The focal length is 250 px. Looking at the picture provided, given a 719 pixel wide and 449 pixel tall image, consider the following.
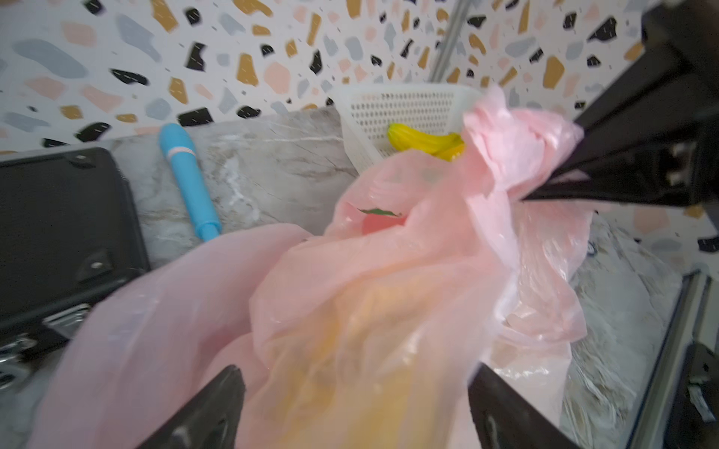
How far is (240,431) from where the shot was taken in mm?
144

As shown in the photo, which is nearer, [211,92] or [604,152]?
[604,152]

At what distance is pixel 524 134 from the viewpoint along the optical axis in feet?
0.337

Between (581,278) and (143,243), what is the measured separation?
0.649 meters

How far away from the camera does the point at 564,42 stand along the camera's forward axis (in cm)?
54.0

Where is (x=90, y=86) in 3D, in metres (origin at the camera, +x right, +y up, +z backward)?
(-0.379, 0.199, -0.361)

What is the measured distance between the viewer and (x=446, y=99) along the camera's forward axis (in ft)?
1.777

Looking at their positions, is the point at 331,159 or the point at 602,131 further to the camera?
the point at 331,159

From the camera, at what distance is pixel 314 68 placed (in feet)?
1.786

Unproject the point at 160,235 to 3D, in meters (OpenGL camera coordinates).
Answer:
(-0.246, -0.002, -0.317)

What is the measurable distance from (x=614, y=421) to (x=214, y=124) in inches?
28.32

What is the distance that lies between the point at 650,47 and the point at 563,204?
0.255 ft

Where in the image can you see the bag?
(351, 296)

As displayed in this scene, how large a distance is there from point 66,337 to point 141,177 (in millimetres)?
225

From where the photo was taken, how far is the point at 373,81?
65.6 centimetres

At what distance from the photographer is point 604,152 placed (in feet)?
0.390

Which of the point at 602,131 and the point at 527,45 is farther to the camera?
the point at 527,45

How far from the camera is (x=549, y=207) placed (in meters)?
0.162
